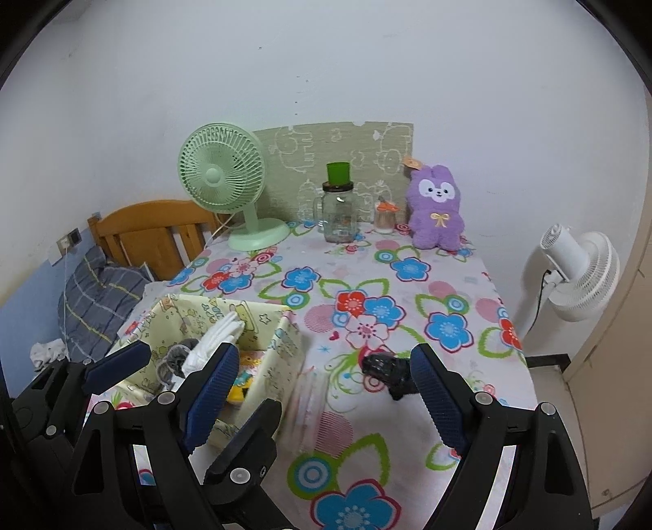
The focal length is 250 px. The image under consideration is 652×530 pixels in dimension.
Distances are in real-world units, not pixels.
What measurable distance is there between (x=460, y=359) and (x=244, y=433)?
31.6 cm

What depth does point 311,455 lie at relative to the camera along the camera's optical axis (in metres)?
0.221

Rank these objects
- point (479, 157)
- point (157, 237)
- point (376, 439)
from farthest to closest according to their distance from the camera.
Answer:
point (157, 237) > point (479, 157) > point (376, 439)

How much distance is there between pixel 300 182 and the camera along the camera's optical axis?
678 millimetres

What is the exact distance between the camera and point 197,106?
1.861 feet

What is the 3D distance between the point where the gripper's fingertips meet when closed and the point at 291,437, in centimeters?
16.4

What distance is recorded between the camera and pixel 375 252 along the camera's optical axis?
0.551 m

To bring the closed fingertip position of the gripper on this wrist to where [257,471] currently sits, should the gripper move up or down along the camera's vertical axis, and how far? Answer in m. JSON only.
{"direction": "down", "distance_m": 0.032}

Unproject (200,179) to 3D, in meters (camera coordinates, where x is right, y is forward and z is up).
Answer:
(-0.267, 0.468, 0.215)

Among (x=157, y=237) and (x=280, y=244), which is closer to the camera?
(x=280, y=244)

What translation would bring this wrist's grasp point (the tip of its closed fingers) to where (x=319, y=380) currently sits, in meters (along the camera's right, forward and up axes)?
(-0.007, 0.163, -0.088)

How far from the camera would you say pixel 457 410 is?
0.067 metres

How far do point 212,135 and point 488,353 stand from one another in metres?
0.630

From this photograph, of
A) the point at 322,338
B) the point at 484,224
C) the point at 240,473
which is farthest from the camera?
the point at 484,224

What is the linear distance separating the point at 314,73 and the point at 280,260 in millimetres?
499

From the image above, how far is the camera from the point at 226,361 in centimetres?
10.0

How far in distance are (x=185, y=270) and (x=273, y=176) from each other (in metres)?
0.361

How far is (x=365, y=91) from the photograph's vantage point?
1.630 ft

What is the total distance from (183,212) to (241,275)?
0.457m

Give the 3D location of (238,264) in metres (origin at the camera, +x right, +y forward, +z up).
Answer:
(-0.198, 0.564, 0.035)

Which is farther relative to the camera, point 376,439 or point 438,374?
point 376,439

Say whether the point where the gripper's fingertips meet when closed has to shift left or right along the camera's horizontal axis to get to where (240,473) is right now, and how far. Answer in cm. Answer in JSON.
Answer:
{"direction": "left", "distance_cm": 2.9}

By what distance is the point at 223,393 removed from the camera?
91 millimetres

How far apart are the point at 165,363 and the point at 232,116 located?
66.2 centimetres

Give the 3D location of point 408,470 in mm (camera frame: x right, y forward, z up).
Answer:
(87, 194, -198)

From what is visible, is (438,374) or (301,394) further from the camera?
(301,394)

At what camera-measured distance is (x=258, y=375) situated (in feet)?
0.672
